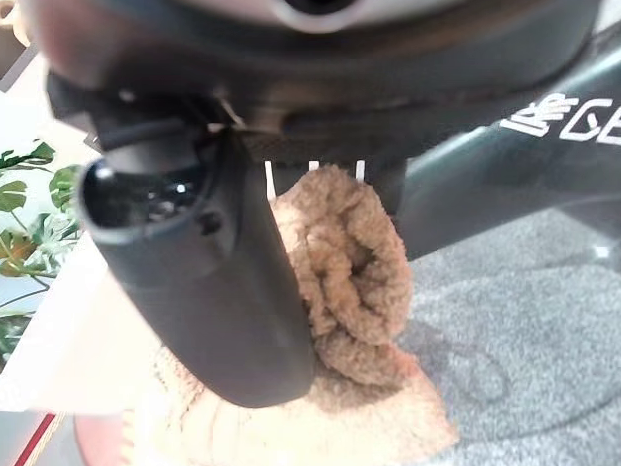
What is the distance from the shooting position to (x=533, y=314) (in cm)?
15.0

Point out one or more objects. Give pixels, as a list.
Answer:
- cloth (349,276)
- plant (13,195)

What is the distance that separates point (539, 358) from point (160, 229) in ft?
0.550

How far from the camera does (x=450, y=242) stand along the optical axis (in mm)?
171

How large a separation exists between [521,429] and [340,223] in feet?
0.411

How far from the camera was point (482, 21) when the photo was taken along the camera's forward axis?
0.137ft

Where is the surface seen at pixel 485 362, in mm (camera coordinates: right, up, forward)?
(88, -65, 150)

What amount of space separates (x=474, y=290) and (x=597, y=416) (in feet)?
0.240

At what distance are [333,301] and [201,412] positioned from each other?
0.065 metres

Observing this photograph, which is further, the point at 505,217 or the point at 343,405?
the point at 505,217

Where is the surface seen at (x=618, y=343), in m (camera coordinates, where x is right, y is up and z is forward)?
(0.128, -0.046, 0.123)

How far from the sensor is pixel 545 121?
0.148 meters

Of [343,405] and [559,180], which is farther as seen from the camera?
[559,180]

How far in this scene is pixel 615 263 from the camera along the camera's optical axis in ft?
0.460

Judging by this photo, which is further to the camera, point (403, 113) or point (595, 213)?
point (595, 213)

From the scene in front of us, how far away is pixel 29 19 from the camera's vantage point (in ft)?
0.140

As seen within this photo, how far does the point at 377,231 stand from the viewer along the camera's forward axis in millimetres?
85

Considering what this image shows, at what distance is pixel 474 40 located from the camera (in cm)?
4.3
